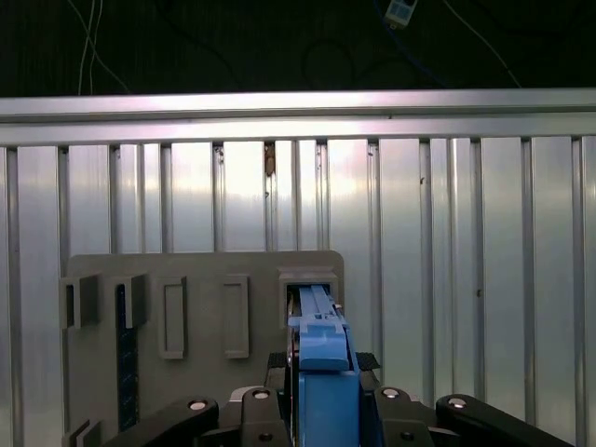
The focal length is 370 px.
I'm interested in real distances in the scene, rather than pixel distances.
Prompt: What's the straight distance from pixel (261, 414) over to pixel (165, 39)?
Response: About 48.2 inches, straight-line.

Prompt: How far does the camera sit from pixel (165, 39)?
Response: 42.9 inches or so.

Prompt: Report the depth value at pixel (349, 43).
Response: Looks like 42.8 inches.

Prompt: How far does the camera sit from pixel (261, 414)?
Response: I'd say 3.9 inches.

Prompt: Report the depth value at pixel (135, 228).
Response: Maybe 11.1 inches.

